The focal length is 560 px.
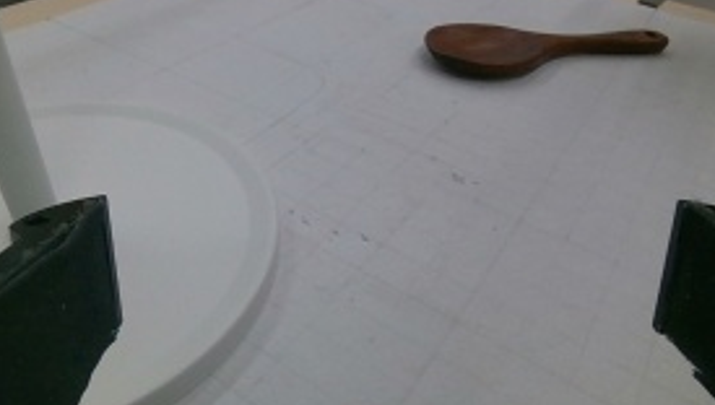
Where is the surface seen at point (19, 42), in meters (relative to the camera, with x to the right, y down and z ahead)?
(-0.242, -0.114, 0.385)

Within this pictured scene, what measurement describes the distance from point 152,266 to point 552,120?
0.894 ft

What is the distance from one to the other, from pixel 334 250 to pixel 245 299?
0.054 metres

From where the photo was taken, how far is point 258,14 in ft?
1.540

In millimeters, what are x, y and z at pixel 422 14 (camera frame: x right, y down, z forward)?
(58, -170, 507)

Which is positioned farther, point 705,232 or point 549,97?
point 549,97

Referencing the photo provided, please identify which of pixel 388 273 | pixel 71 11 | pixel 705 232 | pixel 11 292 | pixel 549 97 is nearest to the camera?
pixel 11 292

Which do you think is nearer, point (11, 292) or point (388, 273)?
point (11, 292)

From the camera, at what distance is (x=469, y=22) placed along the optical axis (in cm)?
49.9

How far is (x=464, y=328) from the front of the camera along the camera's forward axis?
9.08 inches

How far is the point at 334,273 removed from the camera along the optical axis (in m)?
0.246

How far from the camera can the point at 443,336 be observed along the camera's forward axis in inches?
8.94

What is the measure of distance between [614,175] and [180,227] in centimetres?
24.5

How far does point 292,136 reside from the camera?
0.328m

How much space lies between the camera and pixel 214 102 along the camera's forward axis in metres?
0.348

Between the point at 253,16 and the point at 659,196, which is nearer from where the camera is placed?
the point at 659,196

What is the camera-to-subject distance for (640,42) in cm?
46.9

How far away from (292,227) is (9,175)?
0.397ft

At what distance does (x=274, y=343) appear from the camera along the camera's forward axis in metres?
0.214

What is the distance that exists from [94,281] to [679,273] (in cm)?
9.0

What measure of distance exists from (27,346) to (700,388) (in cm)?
23.7

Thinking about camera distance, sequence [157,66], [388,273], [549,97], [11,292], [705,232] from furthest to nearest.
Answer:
[549,97] → [157,66] → [388,273] → [705,232] → [11,292]

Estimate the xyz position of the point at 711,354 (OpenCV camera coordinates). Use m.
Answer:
(0.051, 0.022, 0.084)
